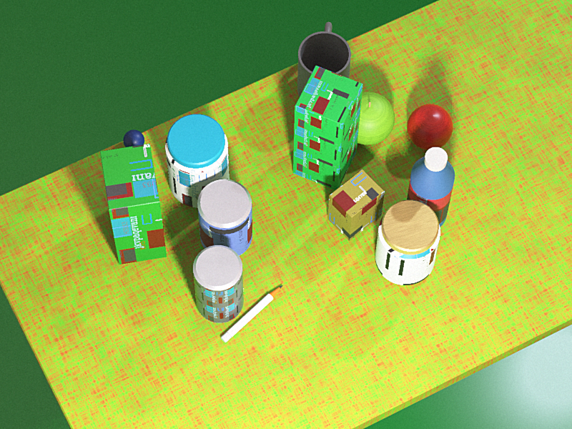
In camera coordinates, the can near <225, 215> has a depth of 7.7 ft.
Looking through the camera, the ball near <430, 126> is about 8.1 ft away.
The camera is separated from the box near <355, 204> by 7.8 ft.
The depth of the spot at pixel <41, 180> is 8.2 ft.
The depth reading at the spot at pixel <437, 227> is 7.7 ft.
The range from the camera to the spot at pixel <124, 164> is 7.5 ft.
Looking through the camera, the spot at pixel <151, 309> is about 7.9 ft away.
